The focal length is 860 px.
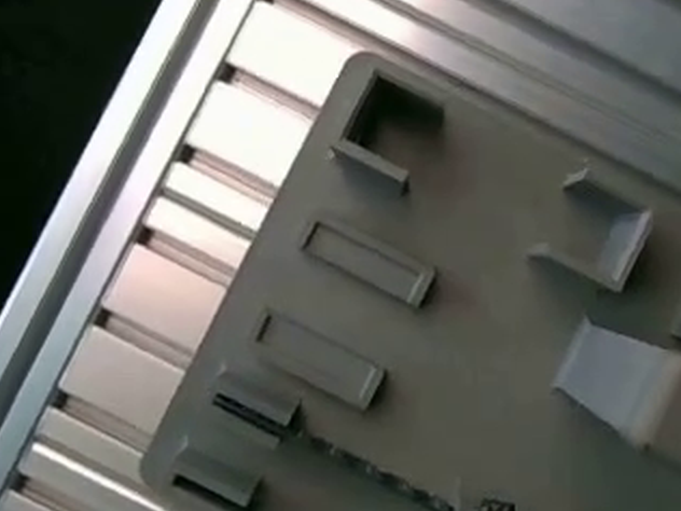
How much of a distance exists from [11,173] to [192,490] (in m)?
0.99

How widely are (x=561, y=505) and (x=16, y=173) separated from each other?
1.05 meters

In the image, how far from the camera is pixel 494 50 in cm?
37.1

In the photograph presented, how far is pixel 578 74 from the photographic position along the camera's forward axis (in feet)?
1.21

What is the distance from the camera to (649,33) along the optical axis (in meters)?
0.37

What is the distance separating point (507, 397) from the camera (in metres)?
0.36

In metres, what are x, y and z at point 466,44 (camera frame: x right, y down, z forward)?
(0.056, -0.093, 0.372)

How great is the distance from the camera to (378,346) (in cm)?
36.5

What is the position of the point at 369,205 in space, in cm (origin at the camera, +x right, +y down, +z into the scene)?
(1.3, -2.1, 36.7)

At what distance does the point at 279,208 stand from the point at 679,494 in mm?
213

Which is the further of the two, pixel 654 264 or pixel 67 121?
pixel 67 121

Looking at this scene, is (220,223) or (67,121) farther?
(67,121)

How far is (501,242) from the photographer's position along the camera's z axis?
364 millimetres

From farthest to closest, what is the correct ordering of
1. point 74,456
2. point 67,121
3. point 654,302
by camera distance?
point 67,121
point 74,456
point 654,302

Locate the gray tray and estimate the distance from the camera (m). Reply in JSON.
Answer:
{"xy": [477, 346], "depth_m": 0.364}

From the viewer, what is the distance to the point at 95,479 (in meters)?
0.38

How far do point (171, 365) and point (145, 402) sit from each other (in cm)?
1.9

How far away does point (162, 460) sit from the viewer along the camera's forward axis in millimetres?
370
